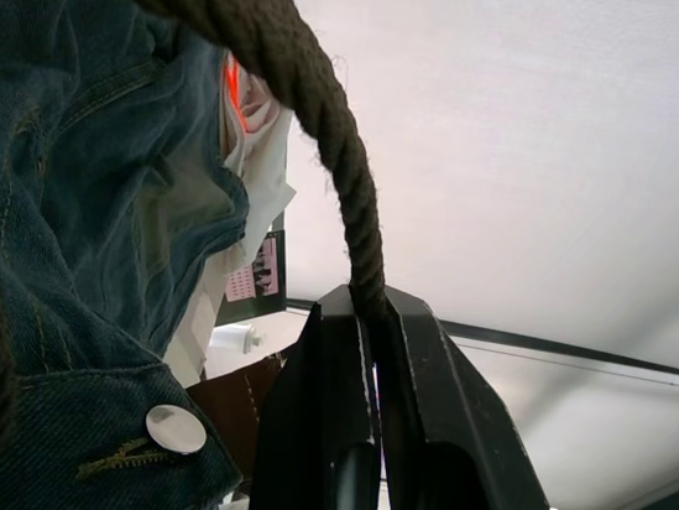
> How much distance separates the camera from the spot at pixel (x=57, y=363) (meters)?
0.115 m
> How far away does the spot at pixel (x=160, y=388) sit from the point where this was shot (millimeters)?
129 mm
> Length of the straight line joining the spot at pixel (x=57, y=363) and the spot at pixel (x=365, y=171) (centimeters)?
9.3 cm
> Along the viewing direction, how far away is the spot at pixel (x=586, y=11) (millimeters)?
752 mm
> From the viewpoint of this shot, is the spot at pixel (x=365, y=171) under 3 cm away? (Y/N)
N
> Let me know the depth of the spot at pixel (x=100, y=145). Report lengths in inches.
9.6 in
